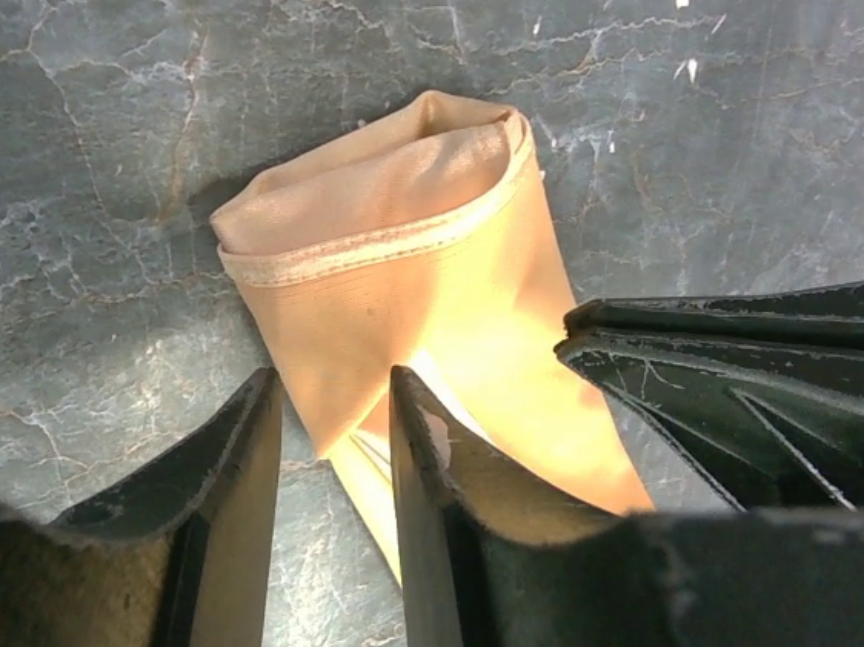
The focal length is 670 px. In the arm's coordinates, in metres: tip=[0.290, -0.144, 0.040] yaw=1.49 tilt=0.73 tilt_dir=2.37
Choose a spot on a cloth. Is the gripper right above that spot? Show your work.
Cloth: at (391, 257)
Spot straight below the gripper: (309, 363)
Gap right in the image ≈ 0.015 m
Gap up in the image ≈ 0.027 m
Image right, in the arm's axes = (cos(yaw), sin(yaw)) = (cos(1.49), sin(1.49)) = (0.081, 0.997)
Image up, in the arm's axes = (-sin(yaw), cos(yaw)) = (-0.997, 0.081)
Move = gap right · image right + gap up · image up = 0.015 · (0.081, 0.997) + 0.027 · (-0.997, 0.081) = (-0.026, 0.017) m
Goal = tip + move = (0.290, -0.144) + (-0.026, 0.017) = (0.264, -0.127) m
Distance to move = √((-0.026)² + 0.017²) = 0.031 m
Lined up (within 0.02 m)? 0.031 ≥ 0.02, so no
